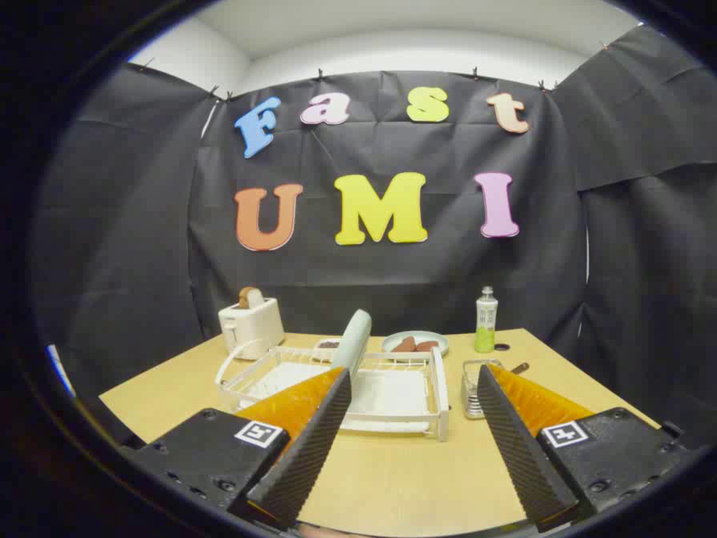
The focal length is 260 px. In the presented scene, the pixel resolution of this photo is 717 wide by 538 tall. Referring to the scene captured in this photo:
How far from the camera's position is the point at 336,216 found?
37.49 inches

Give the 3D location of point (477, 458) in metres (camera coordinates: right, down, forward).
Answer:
(0.140, 0.306, 0.232)

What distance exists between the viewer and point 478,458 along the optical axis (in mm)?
233

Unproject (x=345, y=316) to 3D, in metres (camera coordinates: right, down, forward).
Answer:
(-0.053, 0.205, 0.966)

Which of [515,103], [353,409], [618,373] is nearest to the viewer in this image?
[353,409]

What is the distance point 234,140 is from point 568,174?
5.147ft

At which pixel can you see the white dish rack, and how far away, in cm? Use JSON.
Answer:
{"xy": [386, 395], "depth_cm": 45.9}

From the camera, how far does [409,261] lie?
3.021ft

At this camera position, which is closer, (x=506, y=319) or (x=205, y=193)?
(x=506, y=319)

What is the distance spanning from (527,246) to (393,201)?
56.2 cm

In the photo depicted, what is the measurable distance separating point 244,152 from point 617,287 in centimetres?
169.0

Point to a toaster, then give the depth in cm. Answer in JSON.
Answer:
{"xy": [251, 326], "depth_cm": 66.8}

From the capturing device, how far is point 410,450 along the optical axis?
0.926 feet

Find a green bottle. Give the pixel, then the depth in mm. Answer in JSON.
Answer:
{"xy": [486, 320], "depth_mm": 613}

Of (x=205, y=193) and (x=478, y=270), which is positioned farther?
(x=205, y=193)

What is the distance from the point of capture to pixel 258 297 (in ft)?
2.517

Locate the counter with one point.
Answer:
(394, 475)

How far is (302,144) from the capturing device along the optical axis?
0.958 metres

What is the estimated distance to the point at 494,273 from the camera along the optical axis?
0.875m

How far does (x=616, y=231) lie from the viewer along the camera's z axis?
0.578m

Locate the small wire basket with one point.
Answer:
[473,389]

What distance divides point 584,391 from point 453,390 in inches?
11.09

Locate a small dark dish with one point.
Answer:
(327, 345)
